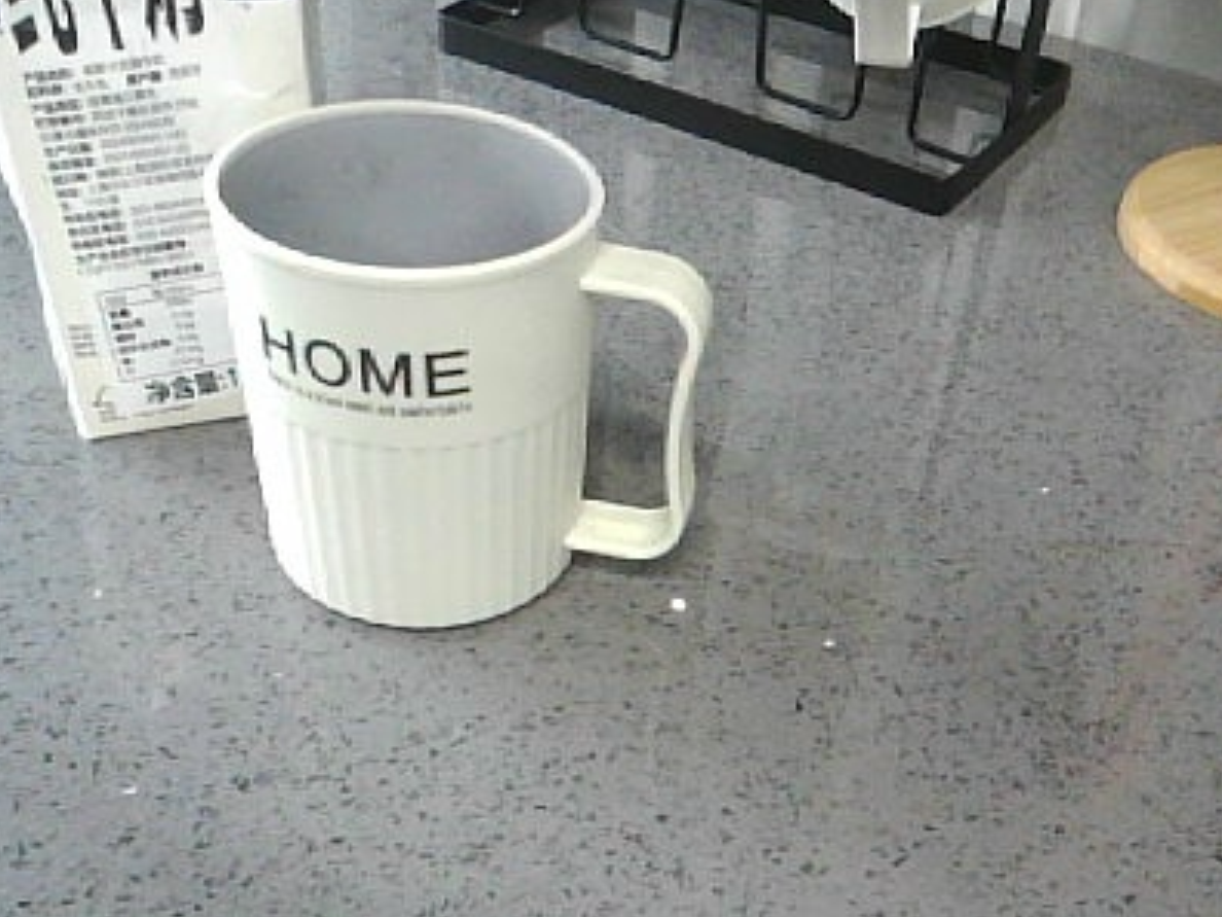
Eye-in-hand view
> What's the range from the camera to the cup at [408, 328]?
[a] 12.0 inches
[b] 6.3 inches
a
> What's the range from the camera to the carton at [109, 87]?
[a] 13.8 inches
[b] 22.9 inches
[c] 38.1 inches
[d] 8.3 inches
a
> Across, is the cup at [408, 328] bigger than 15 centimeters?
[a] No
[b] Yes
a
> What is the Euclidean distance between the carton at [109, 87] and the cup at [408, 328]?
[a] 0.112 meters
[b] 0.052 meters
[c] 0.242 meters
a
